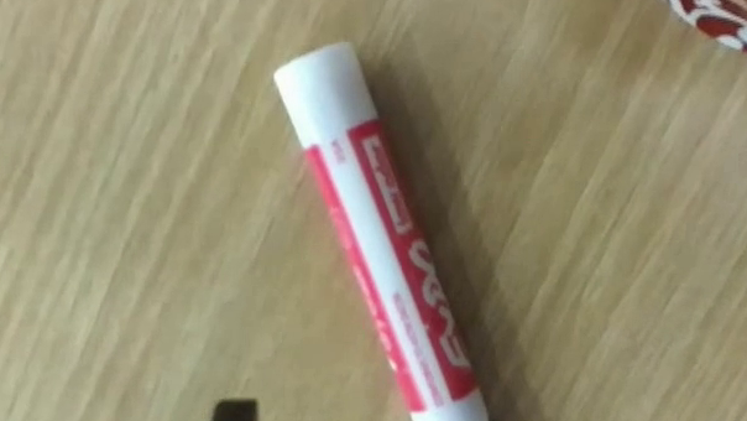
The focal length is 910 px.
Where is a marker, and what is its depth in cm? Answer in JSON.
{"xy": [319, 79], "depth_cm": 19.4}
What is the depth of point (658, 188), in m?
0.20
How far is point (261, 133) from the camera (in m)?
0.21
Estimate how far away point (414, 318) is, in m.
0.20
